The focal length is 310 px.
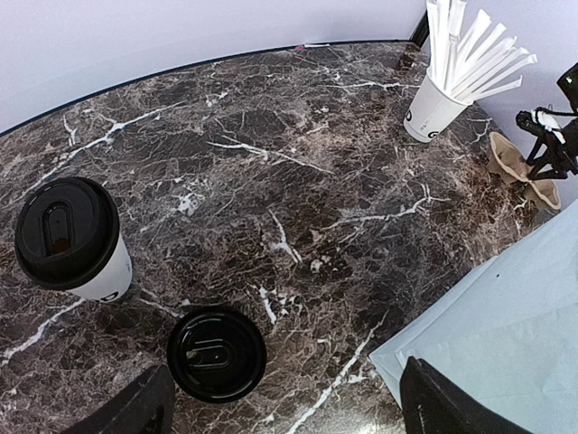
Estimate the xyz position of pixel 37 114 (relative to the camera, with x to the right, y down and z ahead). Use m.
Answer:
(-0.387, -0.165, 0.367)

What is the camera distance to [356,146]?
0.437 metres

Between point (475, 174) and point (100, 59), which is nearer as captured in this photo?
point (100, 59)

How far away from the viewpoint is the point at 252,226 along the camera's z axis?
343 millimetres

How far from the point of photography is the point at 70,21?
294 mm

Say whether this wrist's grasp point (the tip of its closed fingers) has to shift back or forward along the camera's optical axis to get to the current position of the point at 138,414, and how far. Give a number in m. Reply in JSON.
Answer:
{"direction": "back", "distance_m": 0.022}

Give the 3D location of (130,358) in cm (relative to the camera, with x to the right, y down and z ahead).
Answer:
(-14.4, 13.3, 25.1)

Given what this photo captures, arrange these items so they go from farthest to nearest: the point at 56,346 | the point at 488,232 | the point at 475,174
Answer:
the point at 475,174 → the point at 488,232 → the point at 56,346

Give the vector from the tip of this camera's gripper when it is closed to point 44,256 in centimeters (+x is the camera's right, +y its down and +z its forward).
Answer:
(-15.9, -2.9, 7.0)

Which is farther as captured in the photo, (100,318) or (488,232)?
(488,232)

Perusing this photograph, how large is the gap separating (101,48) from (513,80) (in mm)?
870

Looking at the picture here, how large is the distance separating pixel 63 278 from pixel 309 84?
1.498 feet

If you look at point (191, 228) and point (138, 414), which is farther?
point (191, 228)

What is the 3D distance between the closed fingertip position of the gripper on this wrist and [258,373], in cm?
18.4

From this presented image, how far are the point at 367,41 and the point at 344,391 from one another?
0.721 metres

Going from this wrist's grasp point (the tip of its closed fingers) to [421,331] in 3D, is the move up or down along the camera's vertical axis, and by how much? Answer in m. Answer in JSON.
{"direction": "down", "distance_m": 0.048}

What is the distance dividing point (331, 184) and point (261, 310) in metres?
0.184

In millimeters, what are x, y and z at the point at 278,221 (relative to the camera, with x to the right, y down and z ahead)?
(-3, 4, 353)

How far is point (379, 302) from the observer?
0.330 metres

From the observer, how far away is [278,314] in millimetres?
303

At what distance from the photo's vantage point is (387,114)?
0.496m

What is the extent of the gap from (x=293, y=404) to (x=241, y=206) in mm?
220

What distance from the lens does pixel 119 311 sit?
26.9 cm

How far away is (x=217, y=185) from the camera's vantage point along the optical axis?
1.176ft

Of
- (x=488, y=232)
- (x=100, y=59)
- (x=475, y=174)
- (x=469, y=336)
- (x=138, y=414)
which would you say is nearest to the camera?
(x=138, y=414)

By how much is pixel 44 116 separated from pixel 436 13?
0.577 m

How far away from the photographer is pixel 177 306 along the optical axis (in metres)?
0.286
